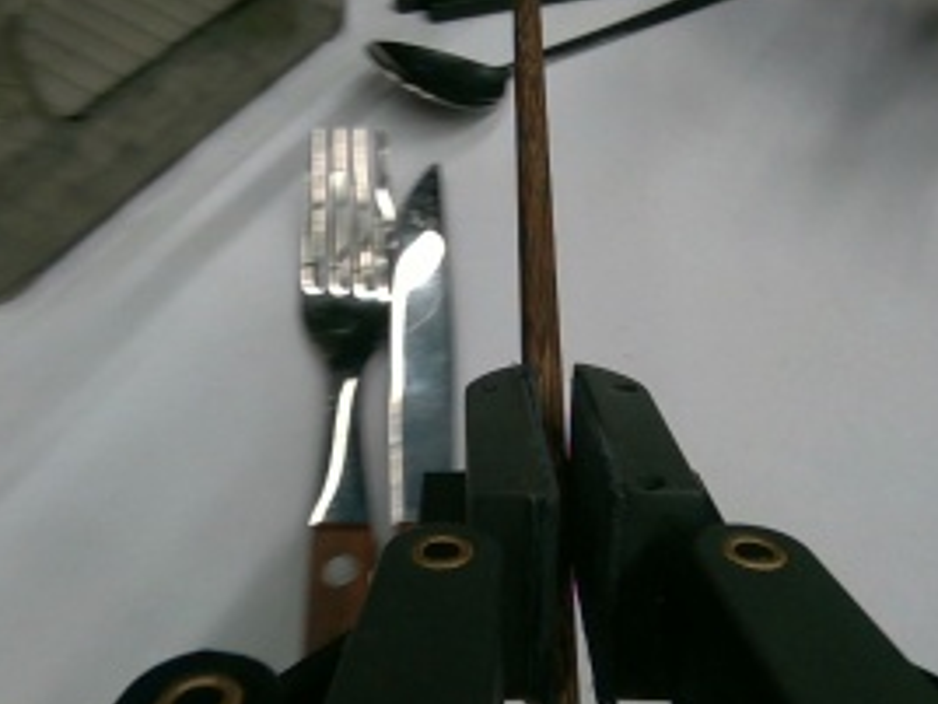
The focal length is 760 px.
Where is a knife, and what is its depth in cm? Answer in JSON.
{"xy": [418, 429], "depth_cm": 17.3}
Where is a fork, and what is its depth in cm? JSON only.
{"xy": [351, 208], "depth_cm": 20.5}
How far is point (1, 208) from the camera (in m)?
0.167
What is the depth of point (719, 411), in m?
0.192
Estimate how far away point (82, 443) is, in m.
0.168
